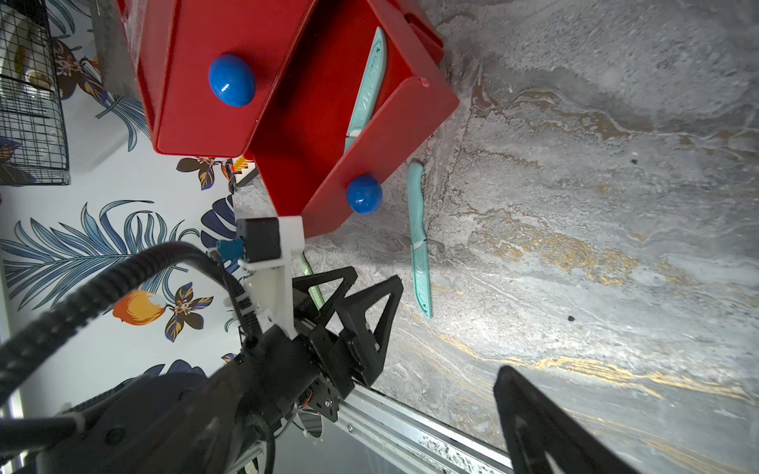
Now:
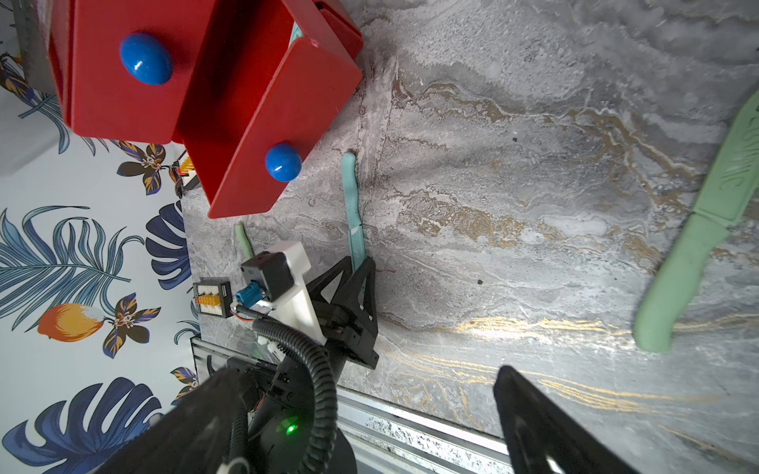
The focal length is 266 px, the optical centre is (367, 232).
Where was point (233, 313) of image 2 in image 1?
hidden
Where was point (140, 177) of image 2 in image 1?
[196, 172]
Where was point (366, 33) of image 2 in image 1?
[443, 32]
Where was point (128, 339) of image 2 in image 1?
[186, 325]
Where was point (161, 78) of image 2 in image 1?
[244, 100]
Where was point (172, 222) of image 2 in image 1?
[223, 216]
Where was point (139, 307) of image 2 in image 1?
[195, 296]
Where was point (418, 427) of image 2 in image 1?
[480, 457]
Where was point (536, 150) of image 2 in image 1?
[664, 176]
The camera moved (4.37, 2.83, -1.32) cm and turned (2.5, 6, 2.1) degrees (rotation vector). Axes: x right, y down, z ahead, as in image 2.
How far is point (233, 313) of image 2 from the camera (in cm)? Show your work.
Same point in image 1: hidden, so can't triangulate
Estimated depth ~ 52.4 cm
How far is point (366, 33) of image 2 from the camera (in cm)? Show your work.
Same point in image 1: (443, 32)
Lens distortion: small, but non-square pixels can throw off triangulation
Estimated depth ~ 30.0 cm
